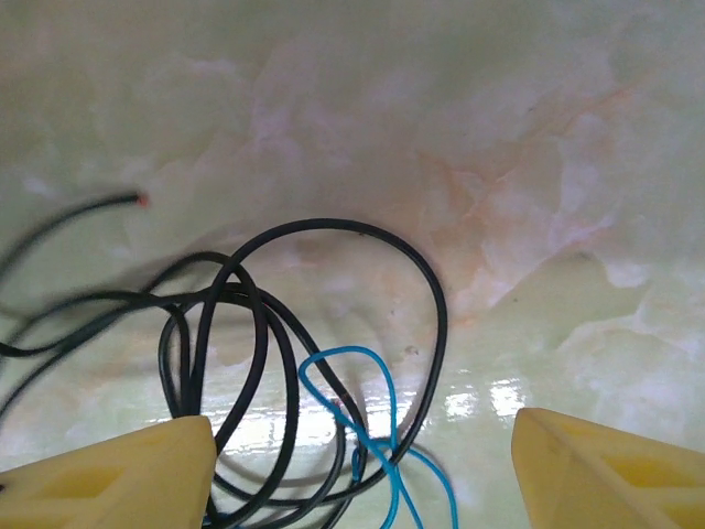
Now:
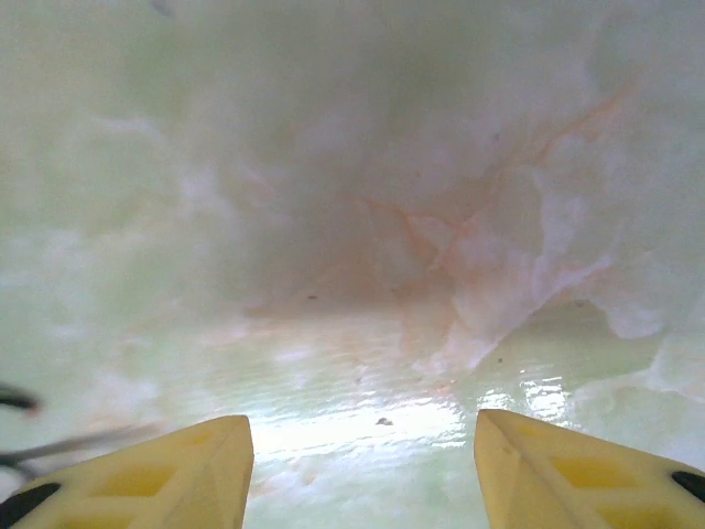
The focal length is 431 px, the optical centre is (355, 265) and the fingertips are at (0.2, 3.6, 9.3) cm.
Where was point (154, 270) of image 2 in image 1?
[218, 200]
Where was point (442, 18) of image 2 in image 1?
[496, 5]
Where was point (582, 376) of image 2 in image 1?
[580, 318]
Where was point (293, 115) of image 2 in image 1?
[362, 72]
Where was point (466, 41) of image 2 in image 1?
[514, 26]
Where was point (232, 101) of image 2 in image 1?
[310, 56]
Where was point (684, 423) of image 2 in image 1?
[657, 362]
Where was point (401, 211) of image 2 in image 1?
[446, 164]
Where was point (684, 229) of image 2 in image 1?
[671, 200]
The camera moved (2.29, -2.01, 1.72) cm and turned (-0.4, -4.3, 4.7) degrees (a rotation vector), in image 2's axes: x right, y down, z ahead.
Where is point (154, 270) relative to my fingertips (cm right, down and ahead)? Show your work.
In image 1: (218, 200)
Lens distortion: small
Corrected for the turn = (218, 200) rotated by (0.4, 4.3, -4.7) degrees = (248, 208)
Shift in x = 248 - 154 = 94 px
Pixels from centre = 248 - 355 = -107 px
Depth = (focal length · move right - pixels from centre · move ahead) / shift = (431 · 2.29 - (-107) · 1.72) / 94 = (986.99 - (-184.04)) / 94 = 1171.03 / 94 = 12.5 cm
Right of the camera = (x - centre x) · depth / focal length = (154 - 355) · 12.5 / 431 = -5.8 cm
Down from the camera = (y - centre y) · depth / focal length = (270 - 265) · 12.5 / 431 = 0.1 cm
Offset = (right, down, depth) - fingertips = (-5.8, 0.1, 12.5) - (0.2, 3.6, 9.3) = (-6.0, -3.5, 3.2) cm
Between the fingers? no
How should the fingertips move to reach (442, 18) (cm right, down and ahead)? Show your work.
In image 1: (496, 5)
Lens distortion: small
Corrected for the turn = (496, 5) rotated by (0.4, 4.3, -4.7) degrees = (511, -18)
Shift in x = 511 - 442 = 69 px
Pixels from centre = 511 - 355 = 156 px
Depth = (focal length · move right - pixels from centre · move ahead) / shift = (431 · 2.29 - 156 · 1.72) / 69 = (986.99 - 268.32) / 69 = 718.67 / 69 = 10.4 cm
Right of the camera = (x - centre x) · depth / focal length = (442 - 355) · 10.4 / 431 = 2.1 cm
Down from the camera = (y - centre y) · depth / focal length = (18 - 265) · 10.4 / 431 = -6.0 cm
Offset = (right, down, depth) - fingertips = (2.1, -6.0, 10.4) - (0.2, 3.6, 9.3) = (1.9, -9.6, 1.1) cm
Between the fingers? no
